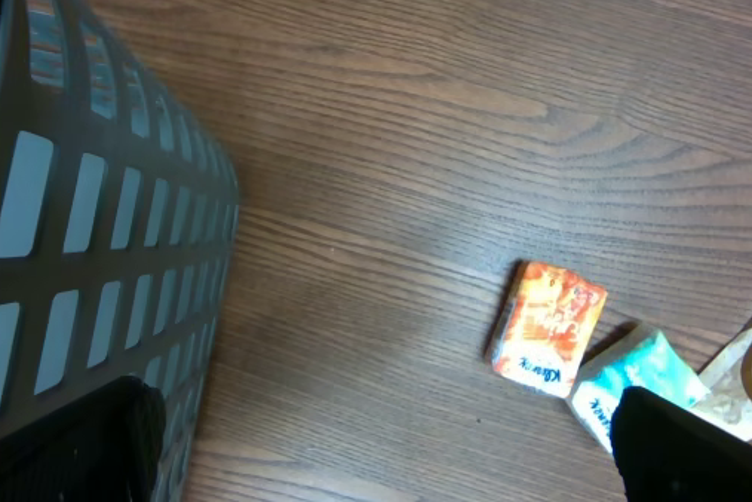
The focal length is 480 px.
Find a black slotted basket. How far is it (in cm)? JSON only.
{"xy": [73, 217], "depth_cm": 12.1}
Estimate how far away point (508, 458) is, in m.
0.331
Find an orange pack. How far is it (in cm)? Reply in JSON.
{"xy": [556, 302], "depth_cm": 30.5}
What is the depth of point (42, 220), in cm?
10.8
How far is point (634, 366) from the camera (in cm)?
29.7
